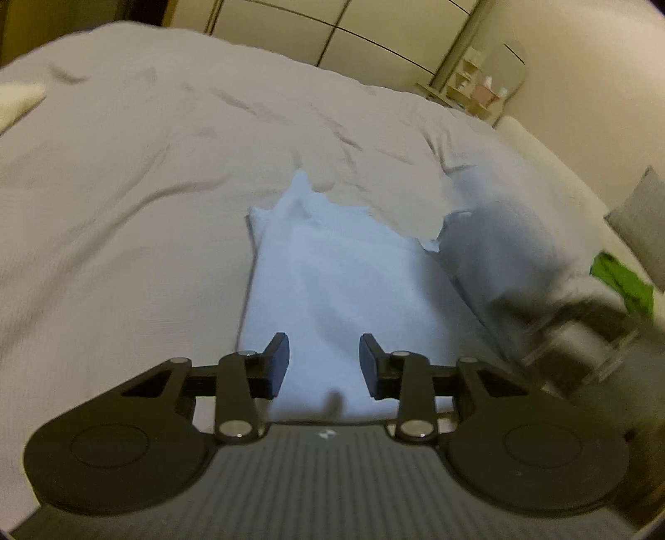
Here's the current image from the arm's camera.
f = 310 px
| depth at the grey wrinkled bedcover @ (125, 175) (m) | 0.257 |
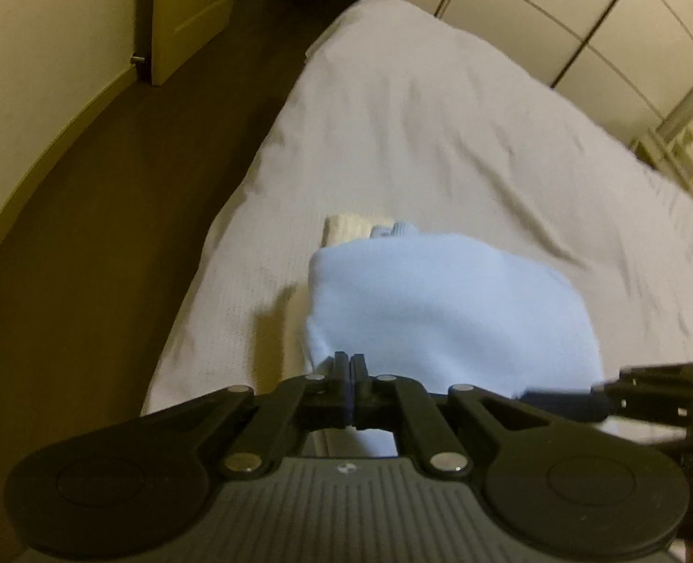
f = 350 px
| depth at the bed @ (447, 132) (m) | 0.419 |
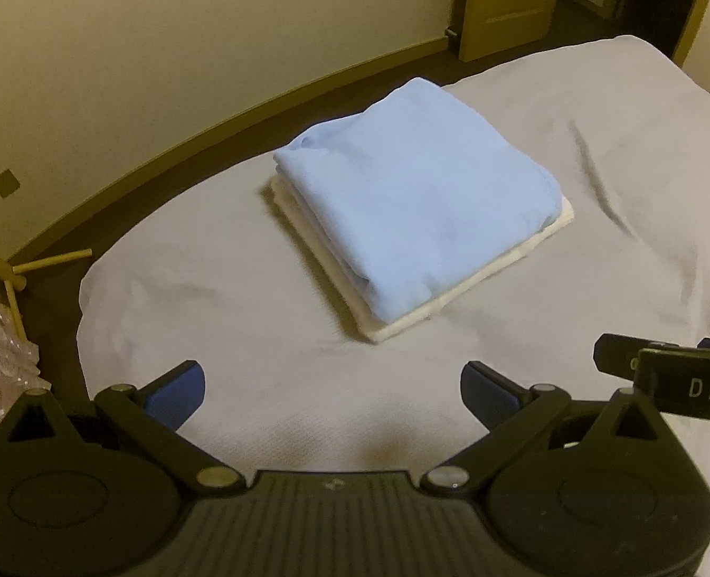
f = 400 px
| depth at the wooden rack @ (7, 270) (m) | 0.910 |
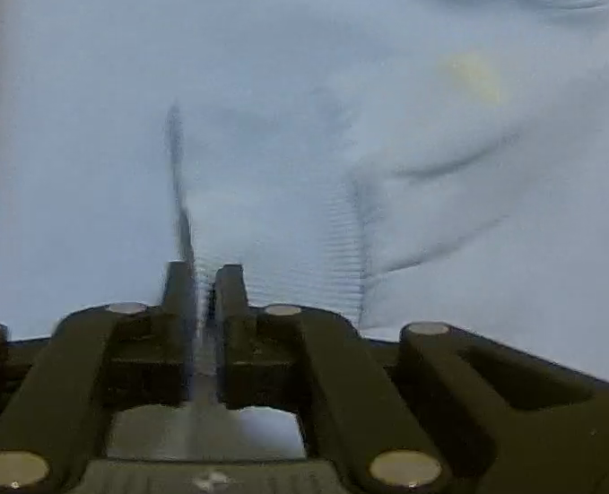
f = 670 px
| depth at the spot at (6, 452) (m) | 0.066 |
